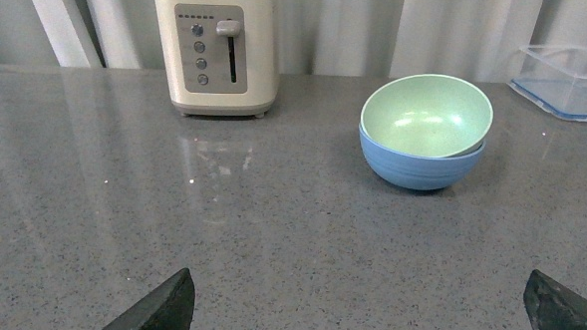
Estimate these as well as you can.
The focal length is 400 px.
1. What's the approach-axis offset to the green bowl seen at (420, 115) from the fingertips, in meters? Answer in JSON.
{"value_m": 0.370}
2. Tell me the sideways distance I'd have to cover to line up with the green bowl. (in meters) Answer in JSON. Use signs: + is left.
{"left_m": -0.109}
